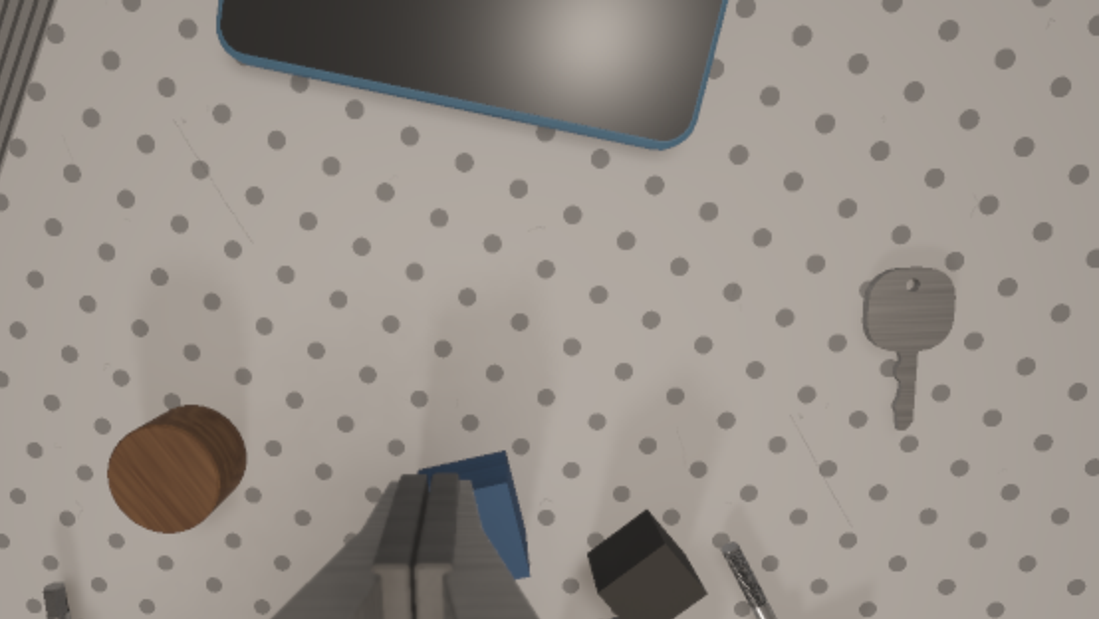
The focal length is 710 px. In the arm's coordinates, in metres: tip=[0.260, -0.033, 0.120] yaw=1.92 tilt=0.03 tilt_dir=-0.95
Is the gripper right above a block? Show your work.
Block: at (643, 576)
Where the gripper would land: (459, 400)
Gap right in the image ≈ 0.055 m
Gap up in the image ≈ -0.048 m
Image right, in the arm's axes = (cos(yaw), sin(yaw)) = (cos(1.92), sin(1.92)) = (-0.342, 0.940)
Image up, in the arm's axes = (-sin(yaw), cos(yaw)) = (-0.940, -0.342)
Move = gap right * image right + gap up * image up = 0.055 * (-0.342, 0.940) + (-0.048) * (-0.940, -0.342) = (0.026, 0.068) m
Target = tip + move = (0.260, -0.033) + (0.026, 0.068) = (0.286, 0.035) m
Distance to move = sqrt(0.026^2 + 0.068^2) = 0.073 m
Lined up (within 0.02 m)? 0.073 >= 0.02, so no
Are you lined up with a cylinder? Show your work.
Cylinder: at (177, 469)
Where the gripper would land: (459, 400)
Gap right in the image ≈ -0.084 m
Gap up in the image ≈ -0.013 m
Image right, in the arm's axes = (cos(yaw), sin(yaw)) = (cos(1.92), sin(1.92)) = (-0.342, 0.940)
Image up, in the arm's axes = (-sin(yaw), cos(yaw)) = (-0.940, -0.342)
Move = gap right * image right + gap up * image up = -0.084 * (-0.342, 0.940) + (-0.013) * (-0.940, -0.342) = (0.041, -0.075) m
Target = tip + move = (0.260, -0.033) + (0.041, -0.075) = (0.301, -0.108) m
Distance to move = sqrt(0.041^2 + (-0.075)^2) = 0.085 m
Lined up (within 0.02 m)? 0.085 >= 0.02, so no
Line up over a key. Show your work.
Key: at (907, 324)
Where the gripper would land: (459, 400)
Gap right in the image ≈ 0.137 m
Gap up in the image ≈ 0.023 m
Image right, in the arm's axes = (cos(yaw), sin(yaw)) = (cos(1.92), sin(1.92)) = (-0.342, 0.940)
Image up, in the arm's axes = (-sin(yaw), cos(yaw)) = (-0.940, -0.342)
Move = gap right * image right + gap up * image up = 0.137 * (-0.342, 0.940) + 0.023 * (-0.940, -0.342) = (-0.068, 0.121) m
Target = tip + move = (0.260, -0.033) + (-0.068, 0.121) = (0.192, 0.088) m
Distance to move = sqrt((-0.068)^2 + 0.121^2) = 0.139 m
Lined up before moving (within 0.02 m)? 0.139 >= 0.02, so no
